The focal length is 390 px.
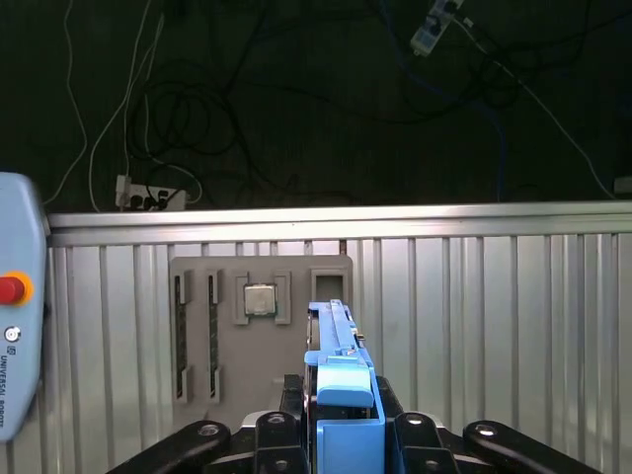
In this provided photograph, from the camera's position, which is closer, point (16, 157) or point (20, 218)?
point (20, 218)

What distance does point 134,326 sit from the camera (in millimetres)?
455

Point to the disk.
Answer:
[336, 335]

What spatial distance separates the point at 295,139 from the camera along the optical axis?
4.237 ft

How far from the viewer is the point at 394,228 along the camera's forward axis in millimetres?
454

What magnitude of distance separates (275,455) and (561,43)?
63.93 inches

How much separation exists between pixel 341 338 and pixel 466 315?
0.342m

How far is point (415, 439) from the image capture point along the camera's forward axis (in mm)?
100

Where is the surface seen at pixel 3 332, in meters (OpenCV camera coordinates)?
(-0.339, 0.098, 0.418)

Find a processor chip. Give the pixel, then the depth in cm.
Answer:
(260, 297), 43.4 cm

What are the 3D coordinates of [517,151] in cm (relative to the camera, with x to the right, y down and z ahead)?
(68.1, -30.5, 130.8)

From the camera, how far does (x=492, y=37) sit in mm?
1288

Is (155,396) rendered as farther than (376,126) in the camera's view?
No

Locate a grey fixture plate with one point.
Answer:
[197, 295]

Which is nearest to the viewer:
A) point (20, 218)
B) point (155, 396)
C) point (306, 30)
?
point (20, 218)

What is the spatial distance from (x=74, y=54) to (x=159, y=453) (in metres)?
1.576

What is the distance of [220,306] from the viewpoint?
443 millimetres

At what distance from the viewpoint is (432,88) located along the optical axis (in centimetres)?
129.5

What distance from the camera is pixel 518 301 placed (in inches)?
18.01

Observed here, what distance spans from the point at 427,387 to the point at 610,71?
4.631ft
